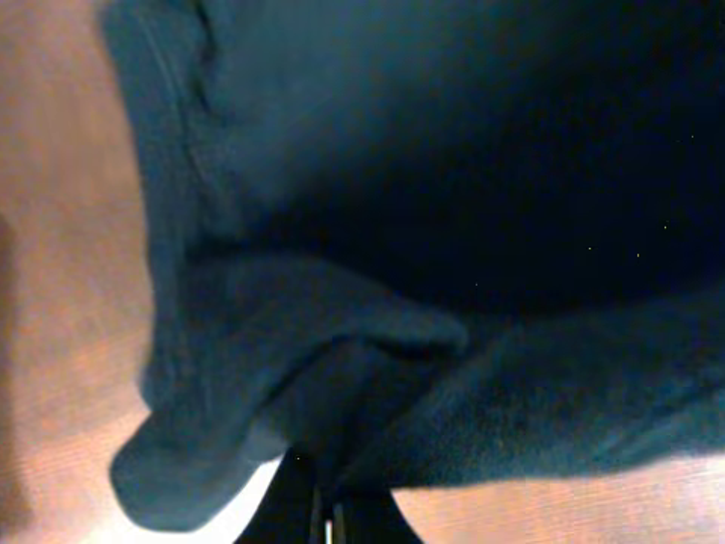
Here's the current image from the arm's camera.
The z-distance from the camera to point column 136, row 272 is 20 cm.
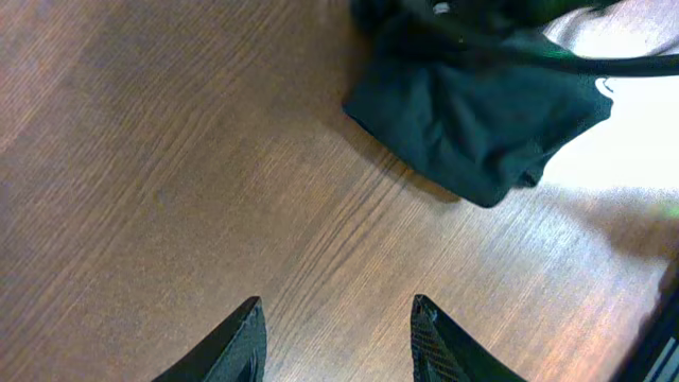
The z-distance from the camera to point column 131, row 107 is 27 cm.
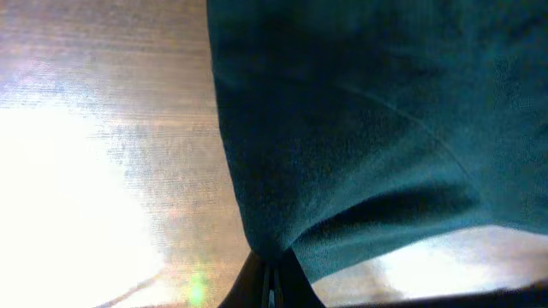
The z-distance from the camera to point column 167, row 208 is 19 cm.
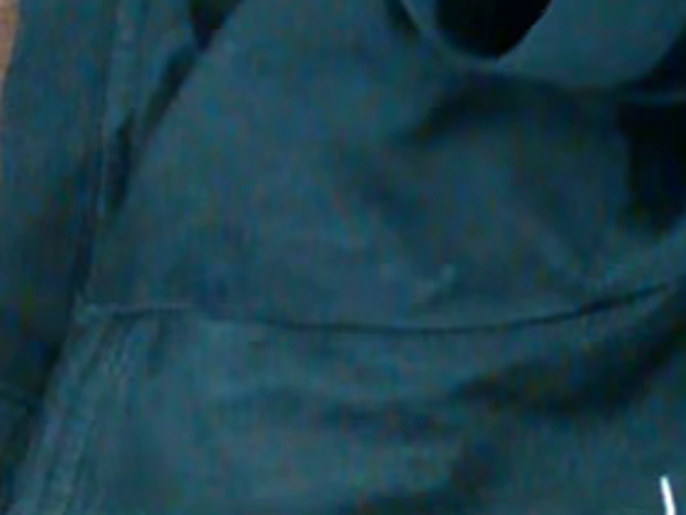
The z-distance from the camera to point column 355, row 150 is 15 cm.
